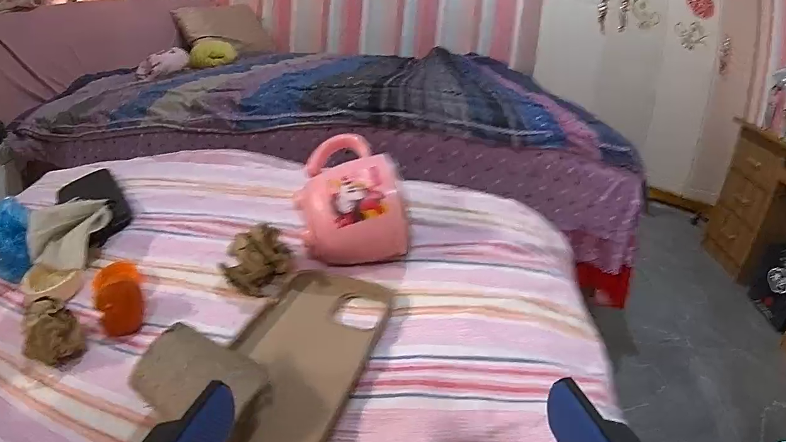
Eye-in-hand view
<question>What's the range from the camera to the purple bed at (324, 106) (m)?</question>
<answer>0.812</answer>
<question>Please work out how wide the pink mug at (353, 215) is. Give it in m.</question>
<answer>0.070</answer>
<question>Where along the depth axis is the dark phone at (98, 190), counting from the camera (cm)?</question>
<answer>33.8</answer>
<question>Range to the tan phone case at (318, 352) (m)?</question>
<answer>0.211</answer>
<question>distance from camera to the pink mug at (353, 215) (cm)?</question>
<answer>25.3</answer>
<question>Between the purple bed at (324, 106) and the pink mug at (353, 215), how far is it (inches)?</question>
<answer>25.9</answer>
